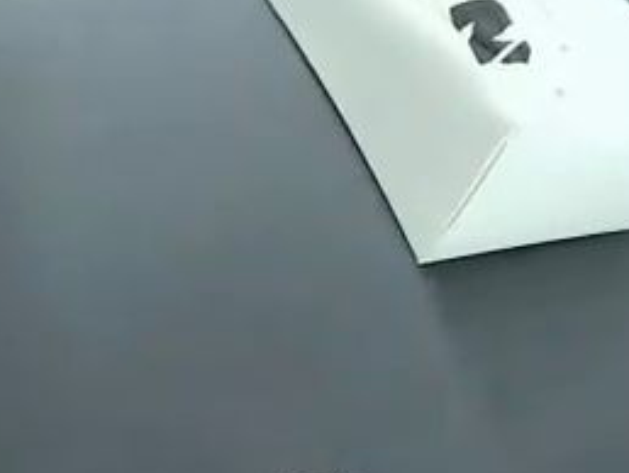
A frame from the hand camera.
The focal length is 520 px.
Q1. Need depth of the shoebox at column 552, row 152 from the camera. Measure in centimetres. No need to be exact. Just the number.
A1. 25

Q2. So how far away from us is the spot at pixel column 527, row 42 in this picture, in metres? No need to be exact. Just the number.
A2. 0.42

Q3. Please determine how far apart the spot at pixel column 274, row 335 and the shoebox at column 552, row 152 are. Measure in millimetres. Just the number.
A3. 188

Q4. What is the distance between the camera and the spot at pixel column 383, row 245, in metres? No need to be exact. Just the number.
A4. 0.34

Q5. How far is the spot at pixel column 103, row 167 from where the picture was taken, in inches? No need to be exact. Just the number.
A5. 13

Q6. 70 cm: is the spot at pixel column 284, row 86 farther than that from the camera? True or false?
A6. false

